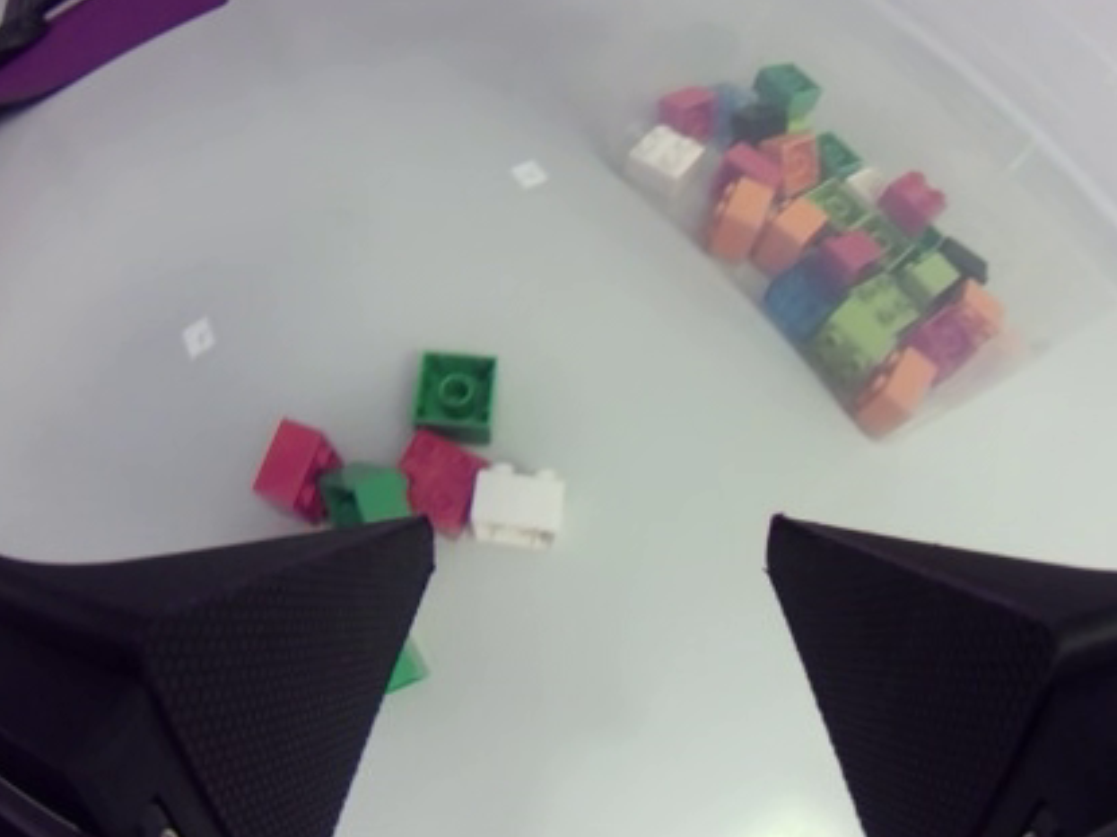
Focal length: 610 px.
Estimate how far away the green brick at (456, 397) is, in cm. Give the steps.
True span ~ 3.2 cm
Endpoints: (417, 394), (492, 401)
Span in the image = sqrt((492 - 417)**2 + (401 - 394)**2) = 75 px
Depth = focal length * true span / span in the image = 610 * 3.2 / 75 = 26.0 cm
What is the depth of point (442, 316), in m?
0.281
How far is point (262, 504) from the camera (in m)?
0.226
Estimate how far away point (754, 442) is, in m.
0.273
